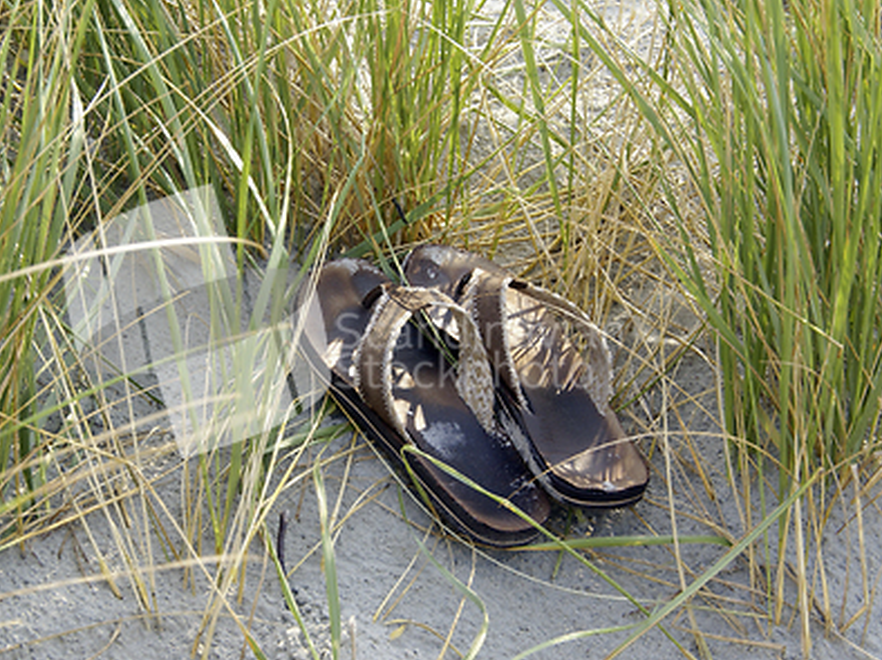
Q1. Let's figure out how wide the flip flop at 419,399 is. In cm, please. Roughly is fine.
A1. About 10 cm.

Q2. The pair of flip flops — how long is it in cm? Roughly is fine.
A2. About 28 cm.

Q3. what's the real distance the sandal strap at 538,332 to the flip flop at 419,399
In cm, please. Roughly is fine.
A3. About 11 cm.

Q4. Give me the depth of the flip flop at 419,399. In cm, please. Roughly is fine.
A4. About 89 cm.

